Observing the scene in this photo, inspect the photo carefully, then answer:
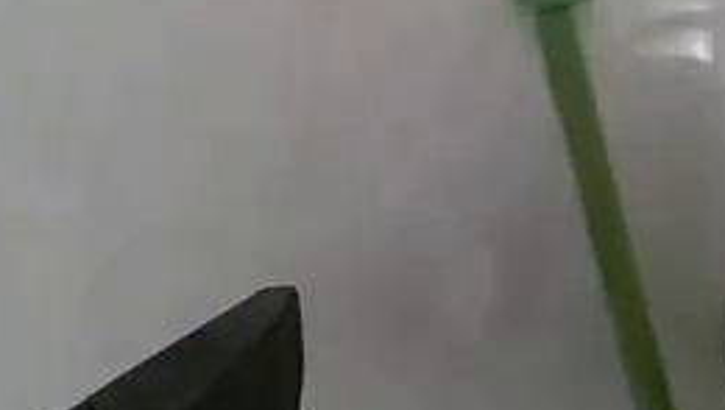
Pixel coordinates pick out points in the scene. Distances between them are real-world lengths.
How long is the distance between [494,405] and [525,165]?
28mm

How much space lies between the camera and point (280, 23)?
0.354ft

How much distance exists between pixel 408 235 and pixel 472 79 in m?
0.020

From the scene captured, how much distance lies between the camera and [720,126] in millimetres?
95

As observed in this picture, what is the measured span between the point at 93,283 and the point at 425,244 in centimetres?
4.2

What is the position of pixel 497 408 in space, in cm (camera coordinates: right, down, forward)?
(1.6, 2.4, 10.4)

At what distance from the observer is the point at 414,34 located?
0.104 metres

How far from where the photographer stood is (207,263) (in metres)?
0.112

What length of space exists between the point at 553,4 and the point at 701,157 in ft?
0.078

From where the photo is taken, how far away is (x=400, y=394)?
10.7 cm

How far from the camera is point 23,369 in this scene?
0.119 m

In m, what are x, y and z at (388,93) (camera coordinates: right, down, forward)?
(0.003, -0.013, 0.105)

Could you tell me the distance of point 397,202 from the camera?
10.6 cm

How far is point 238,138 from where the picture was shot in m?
0.110

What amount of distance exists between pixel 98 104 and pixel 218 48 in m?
0.017

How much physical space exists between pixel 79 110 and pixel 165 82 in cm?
1.2

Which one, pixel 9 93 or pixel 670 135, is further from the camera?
pixel 9 93

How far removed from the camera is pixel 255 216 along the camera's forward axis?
110 millimetres

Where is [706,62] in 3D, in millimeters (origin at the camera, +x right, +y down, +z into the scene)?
(38, -16, 95)
